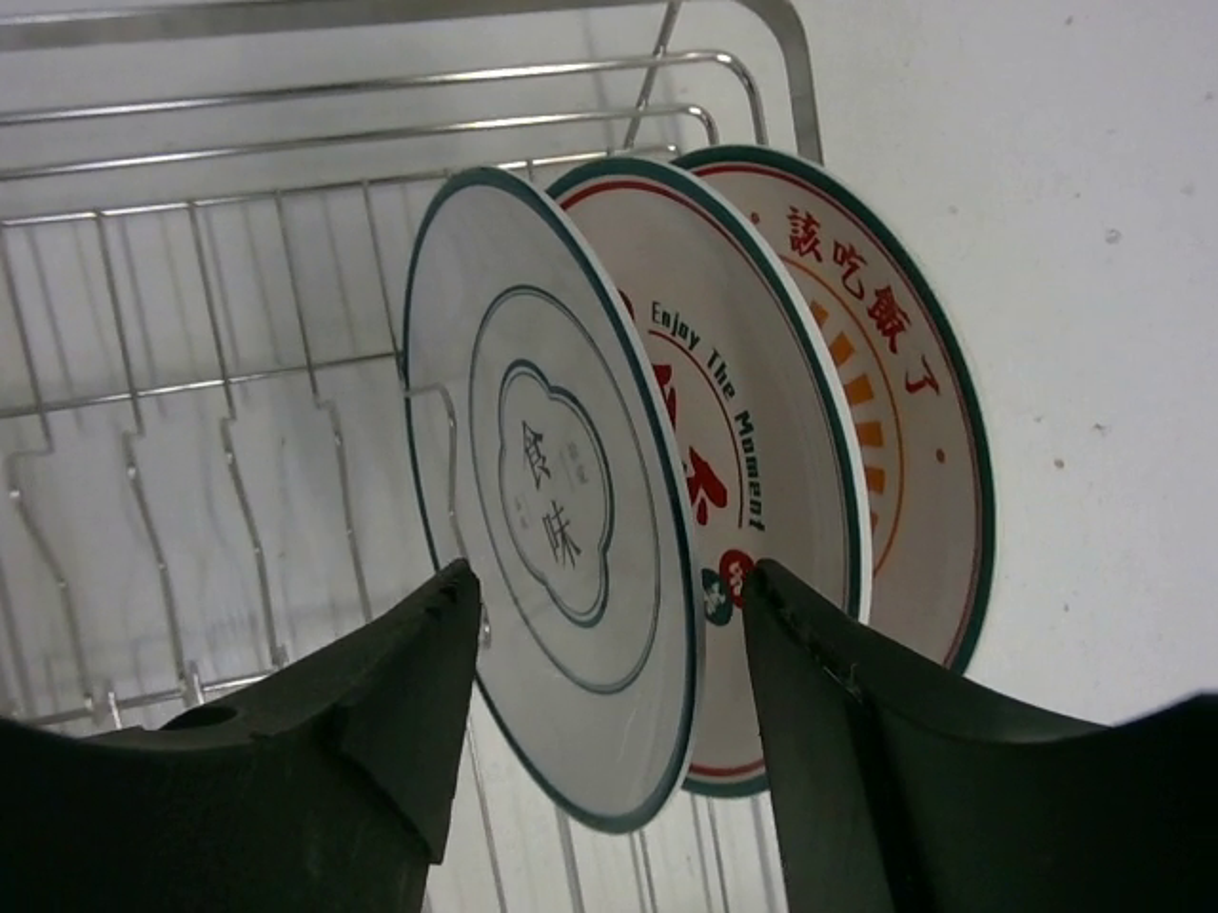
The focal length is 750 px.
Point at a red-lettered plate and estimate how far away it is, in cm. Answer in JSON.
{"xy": [885, 328], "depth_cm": 16.6}
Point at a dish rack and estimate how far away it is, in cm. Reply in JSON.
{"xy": [210, 518], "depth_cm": 28.1}
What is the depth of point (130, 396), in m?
0.272
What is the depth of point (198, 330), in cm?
27.4
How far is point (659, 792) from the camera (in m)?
0.173
